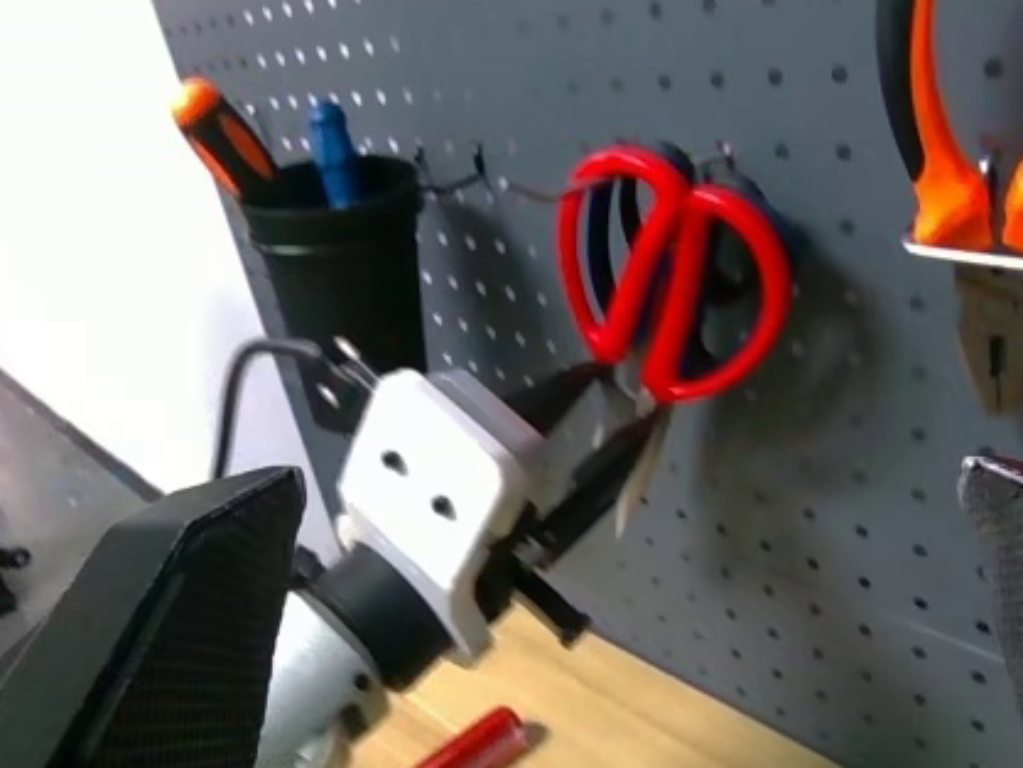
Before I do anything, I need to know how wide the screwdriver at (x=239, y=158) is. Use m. 0.025 m
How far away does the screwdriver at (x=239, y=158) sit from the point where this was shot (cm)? 40.4 cm
